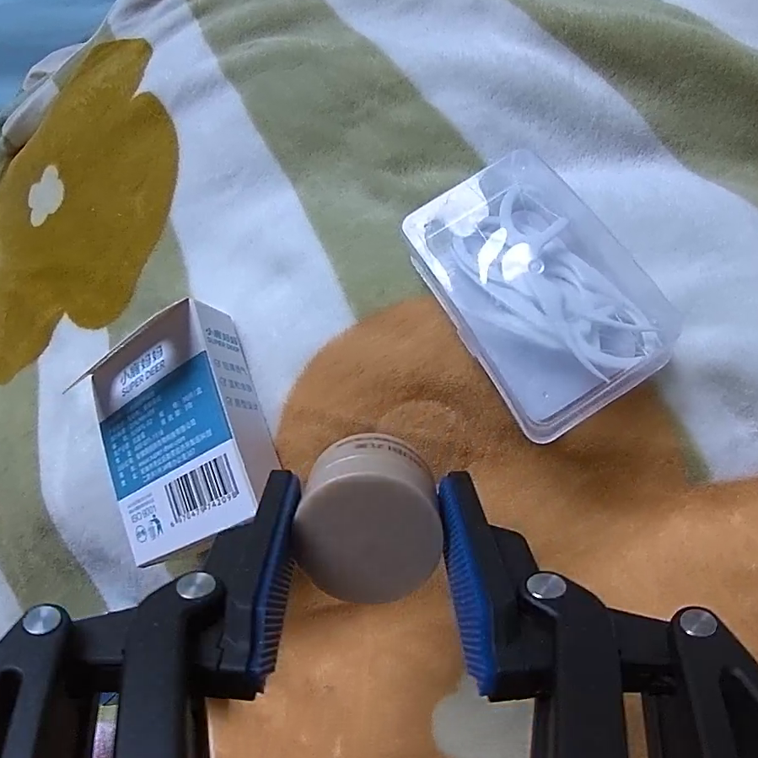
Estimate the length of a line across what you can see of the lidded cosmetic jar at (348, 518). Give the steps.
True span ~ 3.1 cm
Edges: (294, 518), (440, 518)
Span in the image = 440 - 294 = 146 px
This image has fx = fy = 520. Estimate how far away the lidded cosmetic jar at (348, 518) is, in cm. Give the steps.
Depth = focal length * true span / span in the image = 520 * 3.1 / 146 = 11.0 cm
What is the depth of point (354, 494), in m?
0.103
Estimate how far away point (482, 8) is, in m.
0.199
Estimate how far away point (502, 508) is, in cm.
15.7
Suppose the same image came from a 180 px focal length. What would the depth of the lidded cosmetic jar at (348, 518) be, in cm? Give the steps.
Depth = focal length * true span / span in the image = 180 * 3.1 / 146 = 3.8 cm
